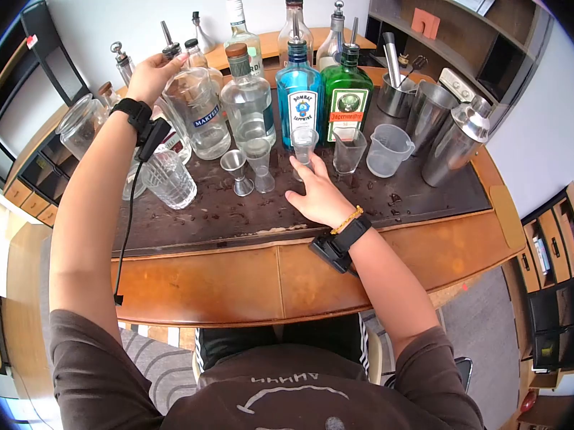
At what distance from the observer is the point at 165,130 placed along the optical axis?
0.282 meters

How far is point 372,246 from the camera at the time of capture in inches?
11.27

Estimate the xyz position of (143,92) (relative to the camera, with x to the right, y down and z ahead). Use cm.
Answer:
(-18.7, -16.3, 21.2)

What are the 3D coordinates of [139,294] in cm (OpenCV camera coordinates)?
(-28.7, 15.3, 33.7)

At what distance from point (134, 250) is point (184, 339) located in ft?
1.715

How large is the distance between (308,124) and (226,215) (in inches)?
9.11

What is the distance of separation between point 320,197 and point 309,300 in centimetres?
16.1

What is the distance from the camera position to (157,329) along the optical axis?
2.325ft

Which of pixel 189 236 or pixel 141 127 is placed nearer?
pixel 141 127

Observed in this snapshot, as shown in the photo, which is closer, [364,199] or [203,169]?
[364,199]

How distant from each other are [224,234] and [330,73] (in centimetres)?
36.2

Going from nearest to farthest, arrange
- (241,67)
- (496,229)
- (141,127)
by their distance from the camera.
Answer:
(141,127)
(241,67)
(496,229)

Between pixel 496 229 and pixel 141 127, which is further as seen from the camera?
pixel 496 229

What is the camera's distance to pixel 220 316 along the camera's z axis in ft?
1.060

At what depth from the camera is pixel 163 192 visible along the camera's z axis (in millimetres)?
362

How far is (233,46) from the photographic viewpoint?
26.2cm

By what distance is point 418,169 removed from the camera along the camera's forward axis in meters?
0.432

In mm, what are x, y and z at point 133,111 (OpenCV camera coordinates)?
(-190, -131, 202)

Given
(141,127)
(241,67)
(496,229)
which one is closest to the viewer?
(141,127)

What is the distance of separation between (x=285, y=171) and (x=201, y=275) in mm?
266

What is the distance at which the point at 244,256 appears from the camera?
0.364 metres

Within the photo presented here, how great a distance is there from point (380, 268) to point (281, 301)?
16.0cm

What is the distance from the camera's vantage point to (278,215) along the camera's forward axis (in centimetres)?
39.7
